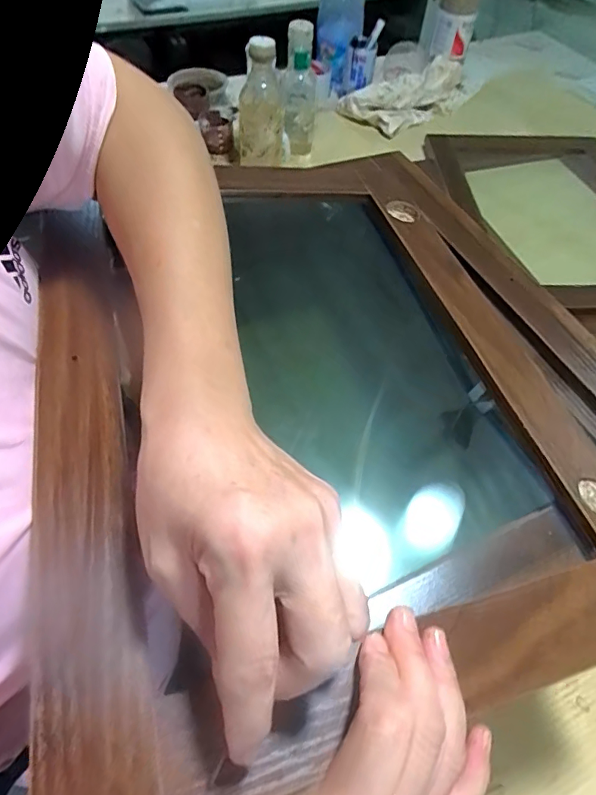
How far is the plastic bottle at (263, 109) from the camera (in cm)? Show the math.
Edge pixels: (261, 36), (260, 165)
True size ≈ 21.4 cm
Apparent size = √((261 - 260)² + (165 - 36)²) = 129 px
Focal length ≈ 470 px
Distance = focal length · true size / apparent size = 470 · 21.4 / 129 = 78.0 cm
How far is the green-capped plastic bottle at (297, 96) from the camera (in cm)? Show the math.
Edge pixels: (296, 19), (302, 156)
True size ≈ 24.9 cm
Apparent size = √((302 - 296)² + (156 - 19)²) = 137 px
Distance = focal length · true size / apparent size = 470 · 24.9 / 137 = 85.4 cm
